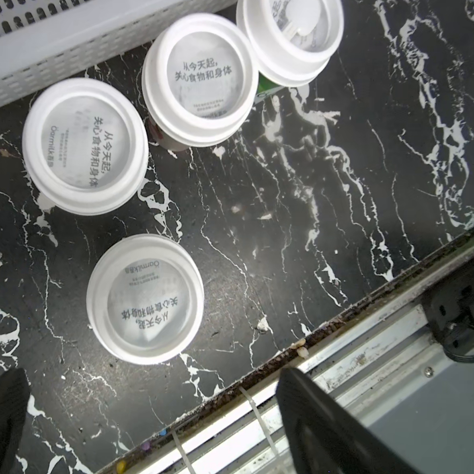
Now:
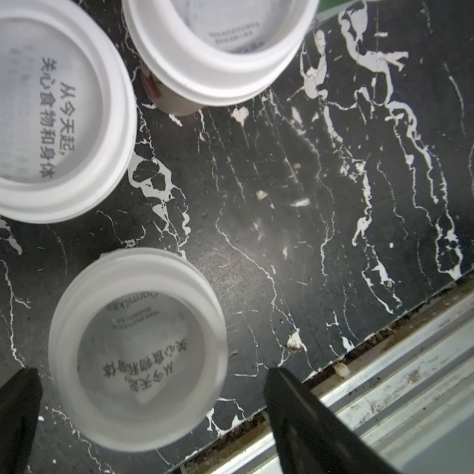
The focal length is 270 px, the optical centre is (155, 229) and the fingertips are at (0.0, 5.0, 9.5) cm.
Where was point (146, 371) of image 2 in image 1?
[150, 315]
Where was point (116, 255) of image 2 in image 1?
[132, 237]
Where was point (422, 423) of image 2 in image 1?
[369, 400]
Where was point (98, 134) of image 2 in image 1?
[127, 161]
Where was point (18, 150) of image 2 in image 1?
[77, 169]
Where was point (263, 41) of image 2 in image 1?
[226, 110]
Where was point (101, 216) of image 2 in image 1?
[117, 220]
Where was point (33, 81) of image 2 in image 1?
[89, 130]
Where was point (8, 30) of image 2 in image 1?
[77, 101]
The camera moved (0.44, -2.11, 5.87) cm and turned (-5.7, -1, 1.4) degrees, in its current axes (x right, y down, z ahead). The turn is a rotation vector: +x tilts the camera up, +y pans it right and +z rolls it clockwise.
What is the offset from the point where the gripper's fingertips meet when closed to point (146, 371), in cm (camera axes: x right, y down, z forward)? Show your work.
Same point in image 1: (150, 315)
Lens distortion: small
With the camera's turn undone = (150, 315) rotated by (5.7, 1, -1.4) degrees = (157, 286)
Disparity in y = 286 - 371 = -85 px
Pixels from centre = 286 - 229 = 57 px
Depth = (focal length × move down - pixels from centre × move ahead) / disparity = (270 × (-2.11) - 57 × 5.87) / (-85) = (-569.7 - 334.59) / (-85) = -904.29 / (-85) = 10.6 cm
Right of the camera ≈ -0.3 cm
Down from the camera ≈ 5.2 cm
Offset = (right, down, depth) - fingertips = (-0.3, 5.2, 10.6) - (0.0, 5.0, 9.5) = (-0.3, 0.2, 1.1) cm
Between the fingers? maybe
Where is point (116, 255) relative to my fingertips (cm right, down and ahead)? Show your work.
Same point in image 1: (132, 237)
Lens distortion: small
With the camera's turn undone = (132, 237) rotated by (5.7, 1, -1.4) degrees = (137, 211)
Disparity in y = 211 - 255 = -44 px
Pixels from centre = 211 - 229 = -18 px
Depth = (focal length × move down - pixels from centre × move ahead) / disparity = (270 × (-2.11) - (-18) × 5.87) / (-44) = (-569.7 - (-105.66)) / (-44) = -464.04 / (-44) = 10.5 cm
Right of the camera = (x - centre x) × depth / focal length = (116 - 155) × 10.5 / 270 = -1.5 cm
Down from the camera = (y - centre y) × depth / focal length = (255 - 229) × 10.5 / 270 = 1.0 cm
Offset = (right, down, depth) - fingertips = (-1.5, 1.0, 10.5) - (0.0, 5.0, 9.5) = (-1.5, -4.0, 1.0) cm
Between the fingers? no
